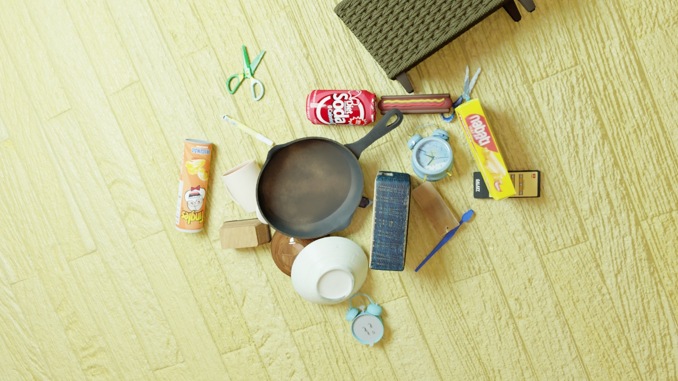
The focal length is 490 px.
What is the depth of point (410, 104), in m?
0.994
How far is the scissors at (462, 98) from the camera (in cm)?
101.0
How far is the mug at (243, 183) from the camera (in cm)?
110.6
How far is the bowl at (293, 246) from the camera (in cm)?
110.3
